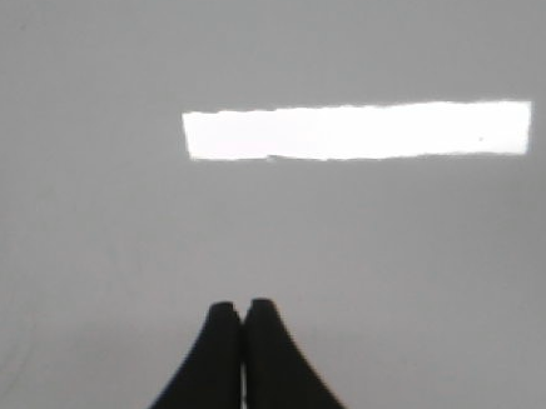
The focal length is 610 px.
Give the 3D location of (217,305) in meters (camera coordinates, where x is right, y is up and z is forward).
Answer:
(-0.010, -0.018, 0.110)

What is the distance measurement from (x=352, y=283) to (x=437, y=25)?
0.114m

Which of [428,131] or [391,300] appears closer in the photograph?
[391,300]

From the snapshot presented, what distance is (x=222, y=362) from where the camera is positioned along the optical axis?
90mm

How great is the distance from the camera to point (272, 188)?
23.2 cm

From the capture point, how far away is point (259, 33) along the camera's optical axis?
25.5 cm

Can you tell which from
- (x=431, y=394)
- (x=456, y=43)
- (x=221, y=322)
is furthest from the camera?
(x=456, y=43)

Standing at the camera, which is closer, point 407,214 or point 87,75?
point 407,214

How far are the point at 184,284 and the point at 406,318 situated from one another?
7.8cm

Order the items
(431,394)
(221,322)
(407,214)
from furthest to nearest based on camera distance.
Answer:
(407,214), (431,394), (221,322)

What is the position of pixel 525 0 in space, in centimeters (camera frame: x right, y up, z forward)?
(10.3, 8.4, 25.6)

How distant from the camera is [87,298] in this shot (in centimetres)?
21.9

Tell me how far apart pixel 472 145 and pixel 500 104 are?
0.021m

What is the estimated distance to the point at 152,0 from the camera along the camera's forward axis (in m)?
0.262

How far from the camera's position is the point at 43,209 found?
232 mm

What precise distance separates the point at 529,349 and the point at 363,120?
0.099 m

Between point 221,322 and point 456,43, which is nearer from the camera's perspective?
point 221,322

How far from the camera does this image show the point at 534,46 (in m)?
0.249

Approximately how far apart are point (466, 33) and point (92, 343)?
0.188 meters

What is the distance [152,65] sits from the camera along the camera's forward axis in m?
0.252

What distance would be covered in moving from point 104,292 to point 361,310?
3.59 inches

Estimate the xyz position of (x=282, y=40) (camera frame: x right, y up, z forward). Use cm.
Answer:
(0.4, 6.8, 25.3)

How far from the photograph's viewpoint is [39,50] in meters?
0.256
